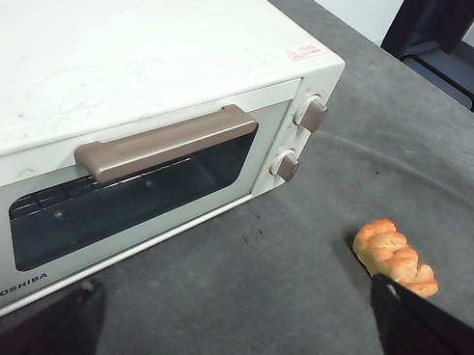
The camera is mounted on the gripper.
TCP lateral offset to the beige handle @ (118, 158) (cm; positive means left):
7.6
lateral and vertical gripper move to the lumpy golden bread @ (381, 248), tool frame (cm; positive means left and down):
(-16.1, 17.5)
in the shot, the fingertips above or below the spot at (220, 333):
above
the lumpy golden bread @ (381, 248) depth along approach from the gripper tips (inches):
13.4
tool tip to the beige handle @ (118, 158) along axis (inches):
6.0
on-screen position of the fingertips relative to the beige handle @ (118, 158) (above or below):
below
